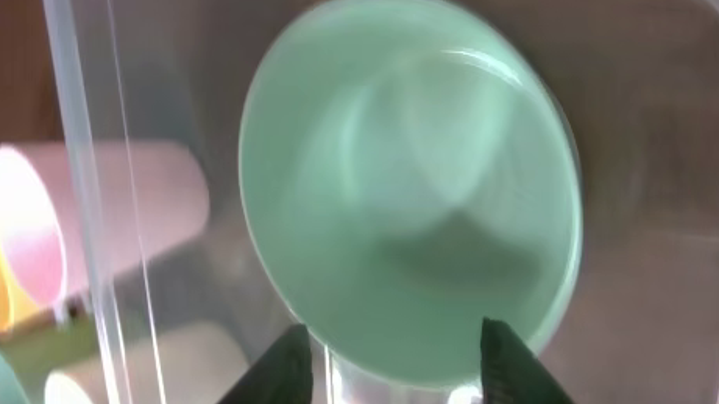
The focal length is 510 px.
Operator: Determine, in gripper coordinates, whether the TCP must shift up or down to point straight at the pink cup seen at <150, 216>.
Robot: down
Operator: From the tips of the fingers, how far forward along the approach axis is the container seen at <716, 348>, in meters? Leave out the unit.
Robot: 0.044
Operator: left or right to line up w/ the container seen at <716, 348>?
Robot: right
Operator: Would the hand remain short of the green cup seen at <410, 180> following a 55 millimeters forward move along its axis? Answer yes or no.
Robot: Yes.
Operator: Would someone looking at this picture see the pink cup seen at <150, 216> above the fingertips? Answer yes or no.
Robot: Yes.
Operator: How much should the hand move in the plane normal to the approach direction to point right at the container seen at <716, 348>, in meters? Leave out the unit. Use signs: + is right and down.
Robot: 0.101, 0.042
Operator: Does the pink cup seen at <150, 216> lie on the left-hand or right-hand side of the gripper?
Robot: left
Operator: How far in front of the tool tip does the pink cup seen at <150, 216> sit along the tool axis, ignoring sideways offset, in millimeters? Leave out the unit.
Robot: 148
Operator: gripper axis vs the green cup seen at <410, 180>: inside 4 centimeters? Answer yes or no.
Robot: Yes.
